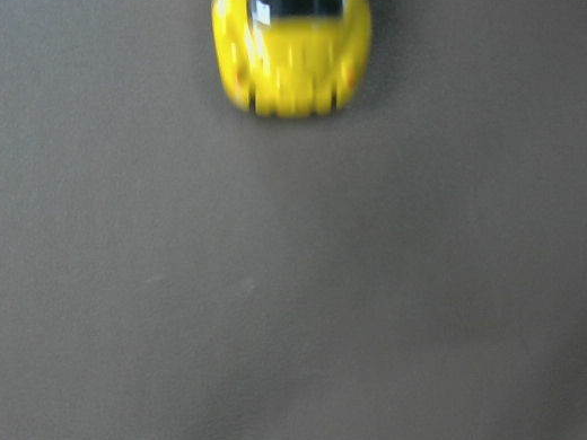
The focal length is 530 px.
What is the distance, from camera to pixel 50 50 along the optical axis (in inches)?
6.44

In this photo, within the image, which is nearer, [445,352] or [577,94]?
[445,352]

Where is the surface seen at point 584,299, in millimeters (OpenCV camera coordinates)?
(90, 25, 164)

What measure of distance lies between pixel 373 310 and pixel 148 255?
0.07m

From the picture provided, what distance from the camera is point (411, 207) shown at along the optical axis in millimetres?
164

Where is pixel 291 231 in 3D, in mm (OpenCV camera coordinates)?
(-1, 4, 160)

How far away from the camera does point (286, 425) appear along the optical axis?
0.15 meters

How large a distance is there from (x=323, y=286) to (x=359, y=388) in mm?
31

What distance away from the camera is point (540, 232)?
167mm

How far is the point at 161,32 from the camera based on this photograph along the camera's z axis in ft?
0.55

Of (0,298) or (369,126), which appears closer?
(0,298)

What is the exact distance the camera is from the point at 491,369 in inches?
6.18

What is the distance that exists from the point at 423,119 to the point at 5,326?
0.14 meters

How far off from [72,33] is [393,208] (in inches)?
4.55

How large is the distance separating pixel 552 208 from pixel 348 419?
9.2 centimetres

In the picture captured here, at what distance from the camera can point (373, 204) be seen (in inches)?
6.44

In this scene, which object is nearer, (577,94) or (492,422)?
(492,422)

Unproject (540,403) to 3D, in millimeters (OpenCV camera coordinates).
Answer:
(73, 54, 156)

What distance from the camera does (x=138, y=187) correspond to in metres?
0.16

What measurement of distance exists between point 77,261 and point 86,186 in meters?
0.02

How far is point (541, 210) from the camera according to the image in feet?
0.55
